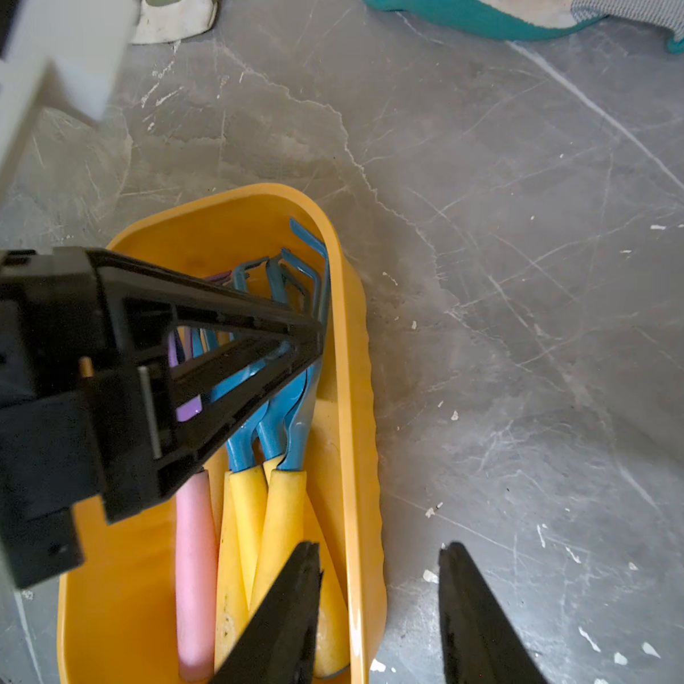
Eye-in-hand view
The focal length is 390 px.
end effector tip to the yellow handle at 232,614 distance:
150 millimeters
